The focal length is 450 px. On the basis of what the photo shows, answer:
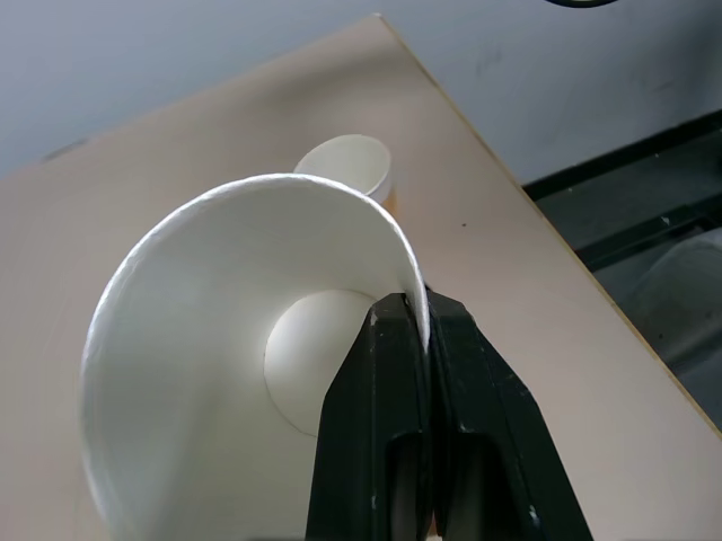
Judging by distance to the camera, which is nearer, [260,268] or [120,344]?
[120,344]

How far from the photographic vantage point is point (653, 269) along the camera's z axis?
16.45 inches

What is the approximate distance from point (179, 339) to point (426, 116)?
379mm

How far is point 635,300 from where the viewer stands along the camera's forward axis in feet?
1.441

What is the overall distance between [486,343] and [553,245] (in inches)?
10.96

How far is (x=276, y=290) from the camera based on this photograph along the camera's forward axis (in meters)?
0.138

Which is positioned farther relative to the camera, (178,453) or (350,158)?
(350,158)

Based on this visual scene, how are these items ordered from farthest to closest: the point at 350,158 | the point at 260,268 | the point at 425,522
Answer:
the point at 350,158 → the point at 260,268 → the point at 425,522

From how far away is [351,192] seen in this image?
81 millimetres

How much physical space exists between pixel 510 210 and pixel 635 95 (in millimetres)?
847

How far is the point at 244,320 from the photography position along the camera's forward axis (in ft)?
0.442

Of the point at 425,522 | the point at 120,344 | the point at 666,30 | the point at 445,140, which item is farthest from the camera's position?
the point at 666,30

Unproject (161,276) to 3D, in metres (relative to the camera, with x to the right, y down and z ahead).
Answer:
(-0.042, 0.001, 0.094)

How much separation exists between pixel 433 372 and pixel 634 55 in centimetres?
106.7

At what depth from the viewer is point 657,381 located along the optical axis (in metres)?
0.255

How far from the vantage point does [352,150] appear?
0.295m

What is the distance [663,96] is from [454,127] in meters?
0.861

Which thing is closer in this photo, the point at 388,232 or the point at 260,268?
the point at 388,232

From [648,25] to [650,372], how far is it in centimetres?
86.8

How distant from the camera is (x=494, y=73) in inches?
32.51

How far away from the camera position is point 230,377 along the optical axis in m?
0.133

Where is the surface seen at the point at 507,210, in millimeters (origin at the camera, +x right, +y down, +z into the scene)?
(114, -49, 348)

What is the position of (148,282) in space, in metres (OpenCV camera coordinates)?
(-0.044, 0.002, 0.092)
